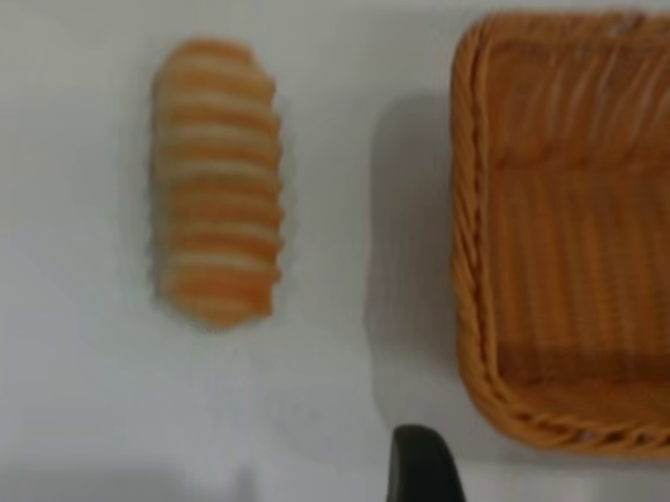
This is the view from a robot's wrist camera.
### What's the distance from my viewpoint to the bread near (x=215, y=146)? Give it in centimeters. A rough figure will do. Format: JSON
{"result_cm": 36}

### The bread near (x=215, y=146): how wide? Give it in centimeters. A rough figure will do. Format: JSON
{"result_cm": 6}

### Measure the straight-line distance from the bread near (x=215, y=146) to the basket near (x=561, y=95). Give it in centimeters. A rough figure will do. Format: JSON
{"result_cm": 18}

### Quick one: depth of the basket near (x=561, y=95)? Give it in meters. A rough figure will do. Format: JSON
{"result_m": 0.40}

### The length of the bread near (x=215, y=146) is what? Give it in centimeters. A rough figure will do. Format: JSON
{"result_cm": 14}

